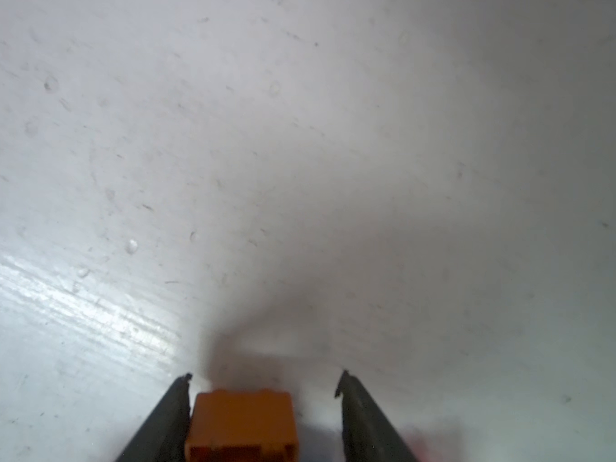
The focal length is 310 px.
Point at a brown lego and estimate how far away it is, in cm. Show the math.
Pixel: (243, 442)
Edge pixels: (185, 441), (297, 441)
Span in pixels = 297 - 185 = 112 px
Actual span ≈ 3.0 cm
Depth = focal length · actual span / span in pixels = 310 · 3.0 / 112 = 8.3 cm
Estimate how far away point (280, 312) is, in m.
0.104
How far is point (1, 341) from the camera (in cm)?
9.7
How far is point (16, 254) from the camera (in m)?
0.093
